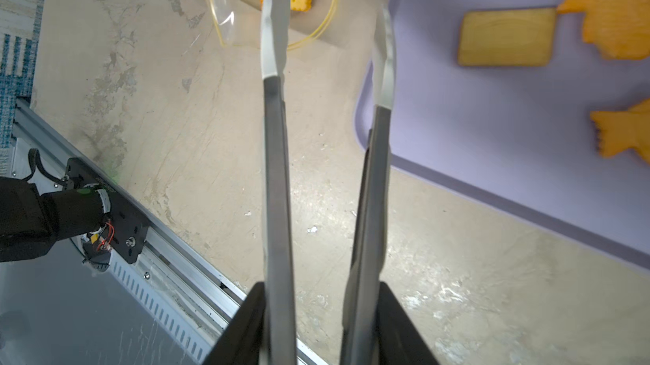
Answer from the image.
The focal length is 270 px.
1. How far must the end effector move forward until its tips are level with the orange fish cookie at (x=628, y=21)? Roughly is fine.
11 cm ahead.
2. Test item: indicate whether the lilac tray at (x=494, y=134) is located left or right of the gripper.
The answer is right.
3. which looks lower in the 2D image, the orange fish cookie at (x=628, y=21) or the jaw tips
In the 2D image, the jaw tips appear lower than the orange fish cookie at (x=628, y=21).
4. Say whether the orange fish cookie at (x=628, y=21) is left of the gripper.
no
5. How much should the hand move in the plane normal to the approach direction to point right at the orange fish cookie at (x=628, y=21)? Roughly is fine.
It's 18 cm to the right and 8 cm up in the gripper's frame.
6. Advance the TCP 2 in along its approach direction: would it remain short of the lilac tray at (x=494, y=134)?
yes
